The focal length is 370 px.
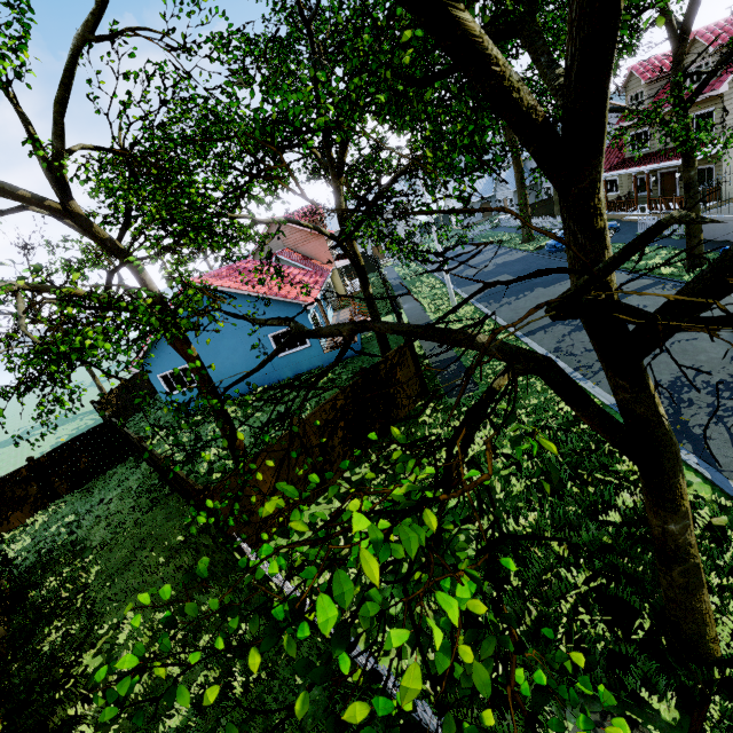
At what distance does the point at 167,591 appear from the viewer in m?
2.75

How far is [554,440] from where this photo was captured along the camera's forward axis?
959 centimetres

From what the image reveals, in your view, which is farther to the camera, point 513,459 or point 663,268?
point 663,268

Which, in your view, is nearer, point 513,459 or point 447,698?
point 447,698

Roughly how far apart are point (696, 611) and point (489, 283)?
5.74 m

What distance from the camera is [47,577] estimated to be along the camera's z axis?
11812 mm

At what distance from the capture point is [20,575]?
40.5 ft

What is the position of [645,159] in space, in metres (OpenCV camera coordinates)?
(18.89, -14.00, 24.83)

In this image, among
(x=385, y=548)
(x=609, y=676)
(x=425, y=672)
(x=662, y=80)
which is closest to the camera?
(x=385, y=548)

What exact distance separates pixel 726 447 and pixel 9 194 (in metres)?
17.0

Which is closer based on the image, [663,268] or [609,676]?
[609,676]

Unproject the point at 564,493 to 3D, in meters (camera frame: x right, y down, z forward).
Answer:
(4.49, 2.88, 8.33)

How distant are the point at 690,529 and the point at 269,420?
5.58m

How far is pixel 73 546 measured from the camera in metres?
13.2

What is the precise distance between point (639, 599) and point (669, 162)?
26.5m

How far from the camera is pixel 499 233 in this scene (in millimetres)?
41562

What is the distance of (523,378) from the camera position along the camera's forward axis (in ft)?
43.0

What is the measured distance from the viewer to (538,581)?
261 inches

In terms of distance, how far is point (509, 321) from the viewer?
18.4m

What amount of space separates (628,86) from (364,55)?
3172cm

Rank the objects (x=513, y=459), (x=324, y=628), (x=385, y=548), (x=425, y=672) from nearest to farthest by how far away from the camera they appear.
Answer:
(x=324, y=628) → (x=385, y=548) → (x=425, y=672) → (x=513, y=459)

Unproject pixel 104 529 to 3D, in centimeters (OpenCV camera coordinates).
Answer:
(-963, 601, 1349)

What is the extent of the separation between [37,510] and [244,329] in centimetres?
1229
